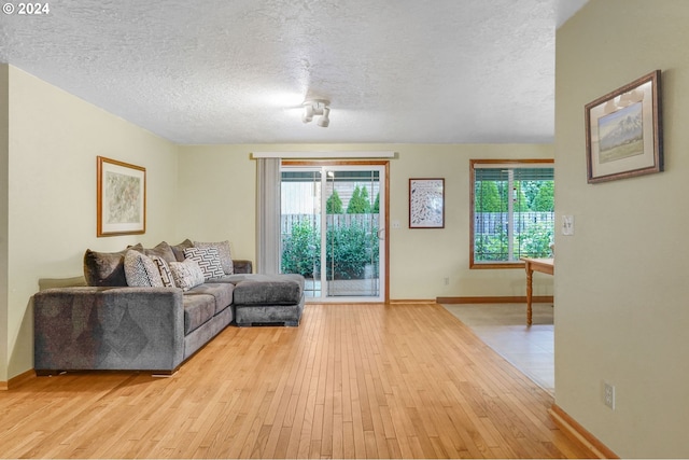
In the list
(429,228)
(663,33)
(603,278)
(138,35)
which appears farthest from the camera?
(429,228)

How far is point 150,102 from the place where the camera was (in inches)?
146

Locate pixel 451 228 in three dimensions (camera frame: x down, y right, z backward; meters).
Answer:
(-0.02, 1.63, -5.79)

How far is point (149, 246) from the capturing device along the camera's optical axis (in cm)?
499

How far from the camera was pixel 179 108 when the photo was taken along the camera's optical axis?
12.7 ft

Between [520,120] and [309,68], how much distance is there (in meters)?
2.76

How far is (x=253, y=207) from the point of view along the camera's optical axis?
18.7 ft

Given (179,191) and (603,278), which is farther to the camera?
(179,191)

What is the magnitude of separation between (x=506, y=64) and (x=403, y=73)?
2.51 ft

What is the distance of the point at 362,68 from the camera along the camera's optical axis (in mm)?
2922

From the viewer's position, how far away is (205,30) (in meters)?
2.33

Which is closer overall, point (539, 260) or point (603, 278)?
point (603, 278)

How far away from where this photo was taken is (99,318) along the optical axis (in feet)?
9.80

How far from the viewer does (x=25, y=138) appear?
9.61ft

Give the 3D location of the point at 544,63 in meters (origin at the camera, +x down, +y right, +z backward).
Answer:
(-1.24, 1.48, -2.83)

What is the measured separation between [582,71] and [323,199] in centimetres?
405

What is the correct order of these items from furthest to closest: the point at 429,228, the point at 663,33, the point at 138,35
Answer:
the point at 429,228 > the point at 138,35 > the point at 663,33

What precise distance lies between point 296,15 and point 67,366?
122 inches

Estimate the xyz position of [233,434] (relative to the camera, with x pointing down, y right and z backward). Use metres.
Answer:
(1.15, -0.63, -2.15)

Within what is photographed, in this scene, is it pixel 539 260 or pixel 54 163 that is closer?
pixel 54 163

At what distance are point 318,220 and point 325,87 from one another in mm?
2699

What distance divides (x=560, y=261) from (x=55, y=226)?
153 inches

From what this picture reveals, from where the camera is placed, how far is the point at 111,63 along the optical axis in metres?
2.79
